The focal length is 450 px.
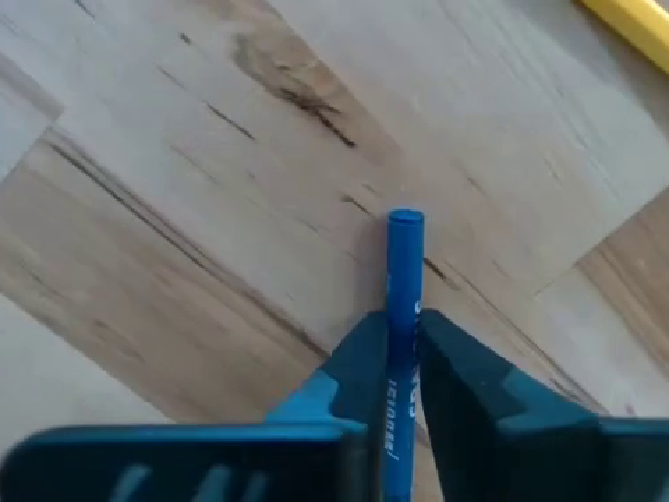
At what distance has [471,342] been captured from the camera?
85 mm

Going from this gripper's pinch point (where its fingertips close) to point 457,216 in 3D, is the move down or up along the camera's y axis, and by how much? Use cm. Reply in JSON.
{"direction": "up", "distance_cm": 2.6}

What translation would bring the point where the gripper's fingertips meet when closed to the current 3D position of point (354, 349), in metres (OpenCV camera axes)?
(-0.014, -0.001, -0.026)

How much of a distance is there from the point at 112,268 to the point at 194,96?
0.039 metres

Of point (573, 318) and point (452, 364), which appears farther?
point (573, 318)

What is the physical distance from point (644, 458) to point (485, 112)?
67mm

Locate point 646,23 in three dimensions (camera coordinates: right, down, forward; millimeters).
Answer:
(57, -42, 79)

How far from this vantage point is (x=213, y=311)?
0.099 metres

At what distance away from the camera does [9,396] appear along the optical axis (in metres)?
0.105

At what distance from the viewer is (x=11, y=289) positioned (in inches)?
3.80

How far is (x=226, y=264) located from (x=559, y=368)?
0.080m

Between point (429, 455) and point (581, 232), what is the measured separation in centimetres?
6.5

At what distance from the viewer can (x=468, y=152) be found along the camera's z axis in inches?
3.45

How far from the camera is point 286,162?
88 millimetres

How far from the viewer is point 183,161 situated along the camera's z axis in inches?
3.47

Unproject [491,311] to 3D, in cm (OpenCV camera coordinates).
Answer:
(3.5, 1.4, 9.9)

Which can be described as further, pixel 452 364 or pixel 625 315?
pixel 625 315

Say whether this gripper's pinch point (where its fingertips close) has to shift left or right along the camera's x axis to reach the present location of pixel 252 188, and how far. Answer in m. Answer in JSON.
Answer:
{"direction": "left", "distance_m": 0.033}

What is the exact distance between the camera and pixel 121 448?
36mm

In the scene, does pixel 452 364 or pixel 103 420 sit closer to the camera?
pixel 452 364

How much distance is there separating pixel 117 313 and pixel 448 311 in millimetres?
71

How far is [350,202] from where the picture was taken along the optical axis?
91mm

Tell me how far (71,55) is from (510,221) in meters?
0.089

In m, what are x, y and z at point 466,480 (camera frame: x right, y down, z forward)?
(0.020, 0.035, 0.068)

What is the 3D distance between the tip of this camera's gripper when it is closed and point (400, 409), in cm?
1.9
